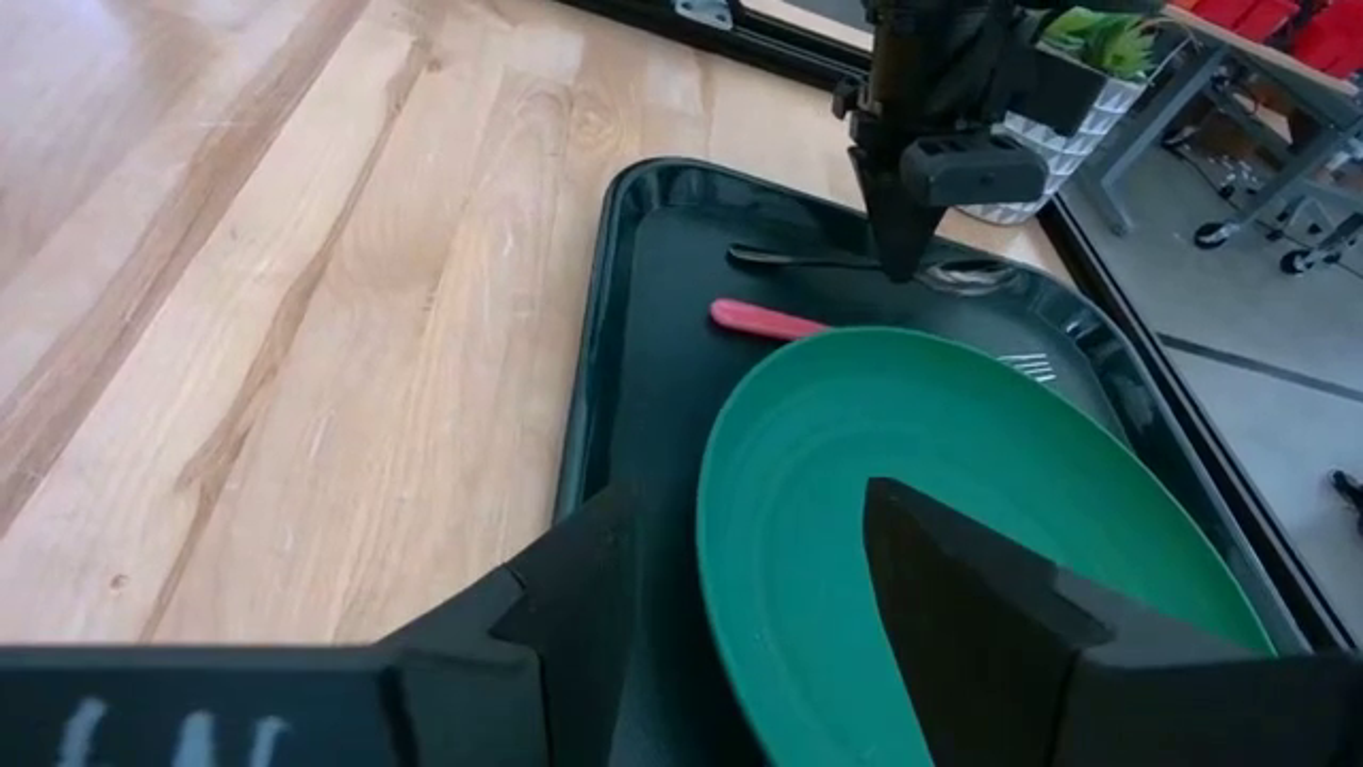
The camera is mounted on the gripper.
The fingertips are 5.5 inches off the table.
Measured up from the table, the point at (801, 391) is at 1.0 inches.
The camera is 8.9 inches above the table.
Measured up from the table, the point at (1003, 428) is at 0.9 inches.
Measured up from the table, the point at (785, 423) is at 0.8 inches.
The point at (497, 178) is 0.0 inches above the table.
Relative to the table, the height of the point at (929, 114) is 4.4 inches.
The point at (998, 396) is 1.3 inches above the table.
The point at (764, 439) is 0.8 inches above the table.
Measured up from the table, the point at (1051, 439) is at 1.1 inches.
